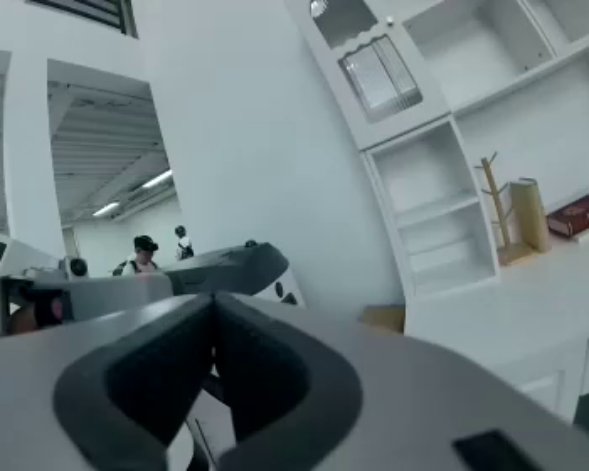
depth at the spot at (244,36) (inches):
41.6
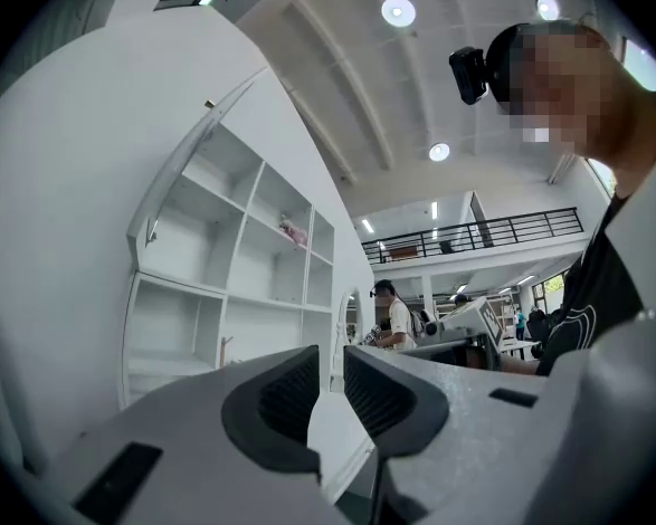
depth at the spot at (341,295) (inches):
69.5
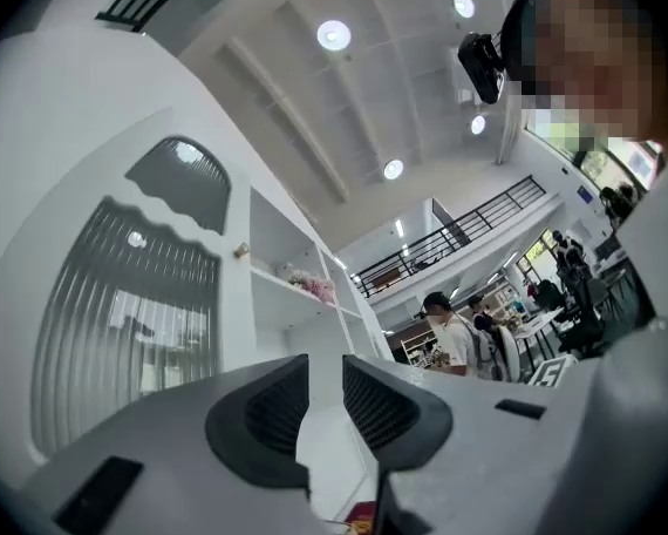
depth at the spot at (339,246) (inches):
237.4
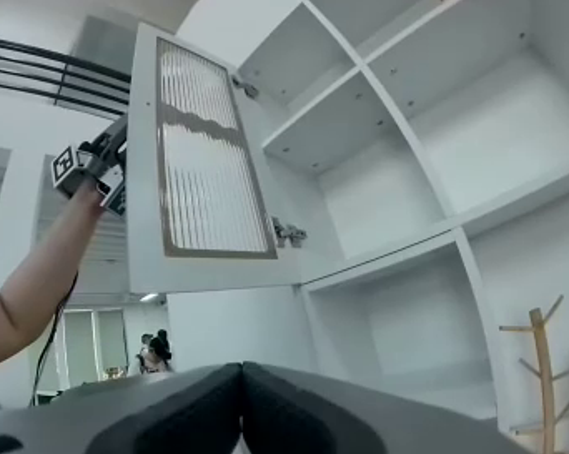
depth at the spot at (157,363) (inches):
74.2
